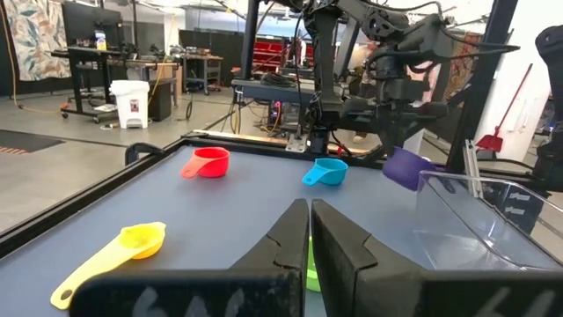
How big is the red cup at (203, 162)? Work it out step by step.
True size ≈ 8.6 cm
Edges: (187, 162), (228, 162)
Size in the image = 228 - 187 = 41 px
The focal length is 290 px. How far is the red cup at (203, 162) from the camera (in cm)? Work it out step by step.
Depth = focal length · true size / size in the image = 290 · 8.6 / 41 = 60.8 cm
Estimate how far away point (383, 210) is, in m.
0.533
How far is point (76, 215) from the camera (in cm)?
42.4
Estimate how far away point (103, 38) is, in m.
3.571
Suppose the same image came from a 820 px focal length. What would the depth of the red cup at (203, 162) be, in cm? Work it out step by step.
Depth = focal length · true size / size in the image = 820 · 8.6 / 41 = 172.0 cm
